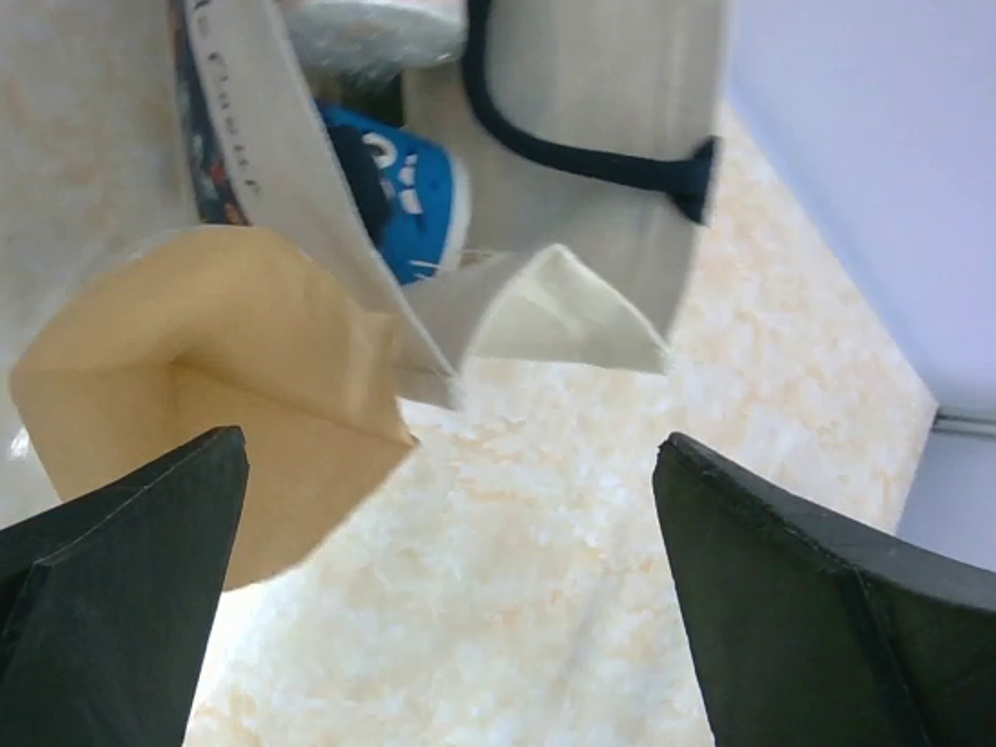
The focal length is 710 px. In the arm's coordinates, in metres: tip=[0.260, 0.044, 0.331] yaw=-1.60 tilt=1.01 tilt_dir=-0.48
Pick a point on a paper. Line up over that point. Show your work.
Paper: at (292, 368)
Going straight down, the gripper lands at: (257, 415)
Error right in the picture ≈ 0.006 m
Error up in the picture ≈ 0.017 m
Picture right, in the arm's axes = (cos(yaw), sin(yaw)) = (cos(-1.60), sin(-1.60)) = (-0.029, -1.000)
Picture up, in the arm's axes = (-sin(yaw), cos(yaw)) = (1.000, -0.029)
Move = error right × picture right + error up × picture up = 0.006 × (-0.029, -1.000) + 0.017 × (1.000, -0.029) = (0.017, -0.006) m
Goal = tip + move = (0.260, 0.044) + (0.017, -0.006) = (0.277, 0.038) m
Length of the move = √(0.017² + (-0.006)²) = 0.018 m
Lined up already (within 0.02 m)? 0.018 < 0.02, so yes
